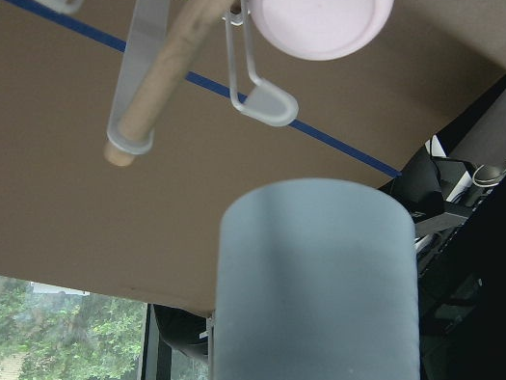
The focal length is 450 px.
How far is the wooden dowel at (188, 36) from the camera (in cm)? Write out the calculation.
True size ≈ 1.2 cm
Opposite edges: (171, 26), (202, 45)
Size in pixels = √((202 - 171)² + (45 - 26)²) = 36 px
Depth = focal length · true size / size in pixels = 450 · 1.2 / 36 = 15.0 cm
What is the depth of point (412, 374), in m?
0.122
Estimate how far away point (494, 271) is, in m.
0.473
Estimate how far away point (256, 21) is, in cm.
18.2
